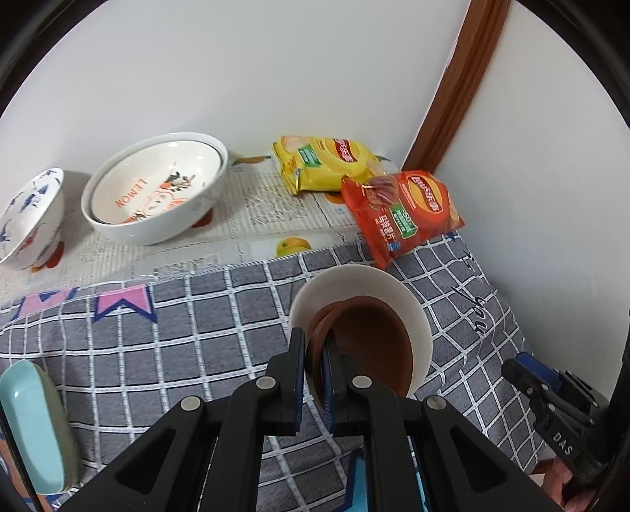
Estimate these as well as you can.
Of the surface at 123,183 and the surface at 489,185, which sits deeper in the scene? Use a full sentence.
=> Of the pair the surface at 123,183 and the surface at 489,185, the one farther out is the surface at 489,185.
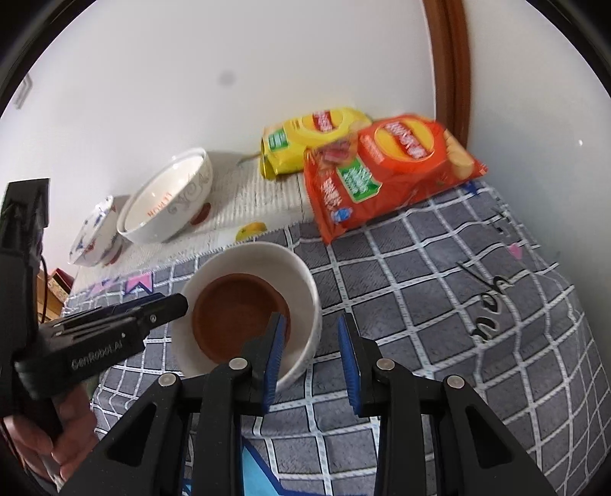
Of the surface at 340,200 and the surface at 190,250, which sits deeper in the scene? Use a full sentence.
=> Of the pair the surface at 340,200 and the surface at 190,250, the one farther out is the surface at 190,250.
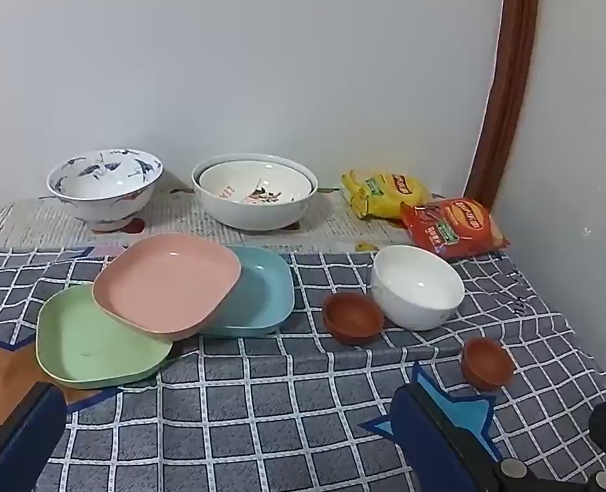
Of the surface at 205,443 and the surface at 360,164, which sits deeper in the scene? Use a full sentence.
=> Of the pair the surface at 205,443 and the surface at 360,164, the one farther out is the surface at 360,164.
